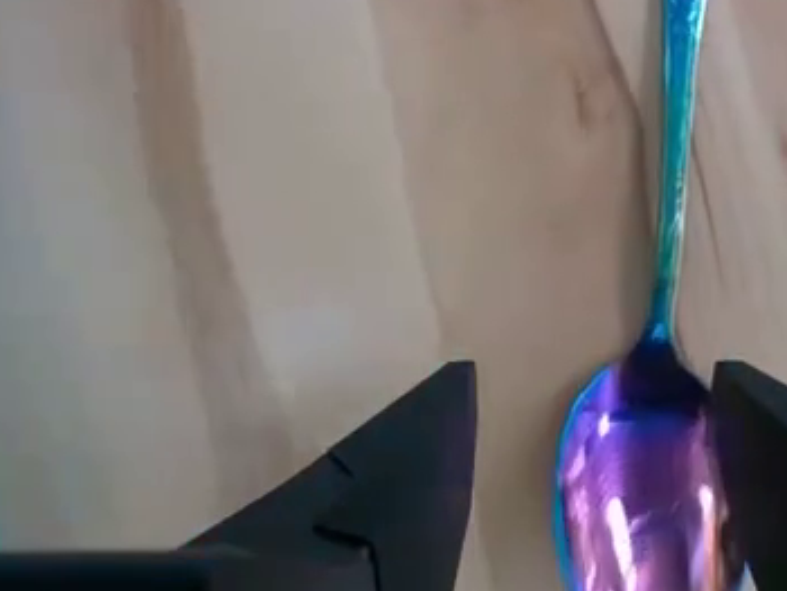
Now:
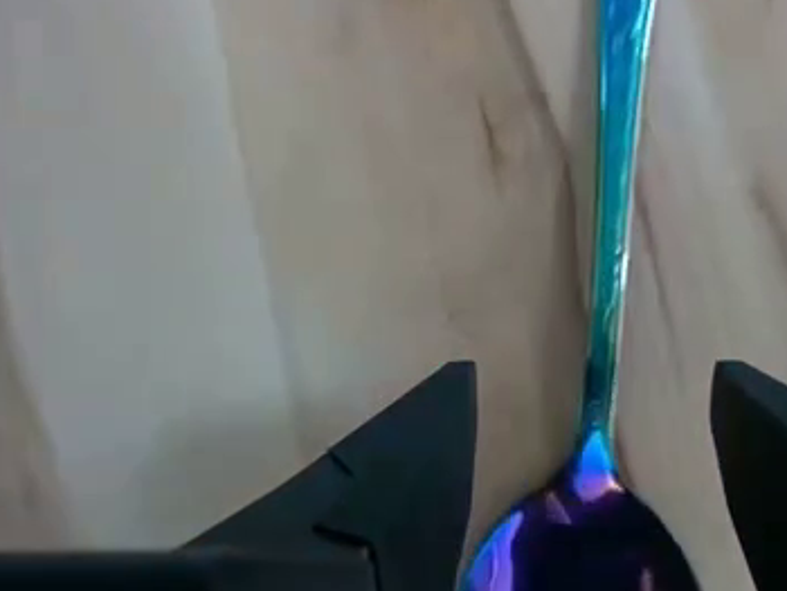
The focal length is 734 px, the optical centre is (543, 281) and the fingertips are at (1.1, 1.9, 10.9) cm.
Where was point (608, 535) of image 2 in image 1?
[667, 402]
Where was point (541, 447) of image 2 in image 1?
[619, 329]
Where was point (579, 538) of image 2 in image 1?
[650, 397]
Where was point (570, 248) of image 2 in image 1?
[641, 188]
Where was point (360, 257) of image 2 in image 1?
[483, 197]
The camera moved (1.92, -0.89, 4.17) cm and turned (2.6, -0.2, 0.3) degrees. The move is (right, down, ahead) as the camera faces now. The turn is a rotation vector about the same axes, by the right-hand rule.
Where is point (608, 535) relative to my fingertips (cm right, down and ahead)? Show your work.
Match in image 1: (667, 402)
Lens distortion: small
With the camera's turn undone = (667, 402) rotated by (-2.6, 0.2, -0.3) degrees = (671, 436)
Shift in y = 436 - 535 = -99 px
Pixels from centre = 436 - 281 = 155 px
Depth = (focal length * move down - pixels from centre * move ahead) / shift = (734 * (-0.89) - 155 * 4.17) / (-99) = (-653.26 - 646.35) / (-99) = -1299.61 / (-99) = 13.1 cm
Right of the camera = (x - centre x) * depth / focal length = (608 - 543) * 13.1 / 734 = 1.2 cm
Down from the camera = (y - centre y) * depth / focal length = (535 - 281) * 13.1 / 734 = 4.5 cm
Offset = (right, down, depth) - fingertips = (1.2, 4.5, 13.1) - (1.1, 1.9, 10.9) = (0.1, 2.6, 2.2) cm
Between the fingers? no
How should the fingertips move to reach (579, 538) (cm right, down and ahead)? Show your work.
Match in image 1: (650, 397)
Lens distortion: small
With the camera's turn undone = (650, 397) rotated by (-2.6, 0.2, -0.3) degrees = (654, 431)
Shift in y = 431 - 538 = -107 px
Pixels from centre = 431 - 281 = 150 px
Depth = (focal length * move down - pixels from centre * move ahead) / shift = (734 * (-0.89) - 150 * 4.17) / (-107) = (-653.26 - 625.5) / (-107) = -1278.76 / (-107) = 12.0 cm
Right of the camera = (x - centre x) * depth / focal length = (579 - 543) * 12.0 / 734 = 0.6 cm
Down from the camera = (y - centre y) * depth / focal length = (538 - 281) * 12.0 / 734 = 4.2 cm
Offset = (right, down, depth) - fingertips = (0.6, 4.2, 12.0) - (1.1, 1.9, 10.9) = (-0.5, 2.3, 1.1) cm
Between the fingers? no
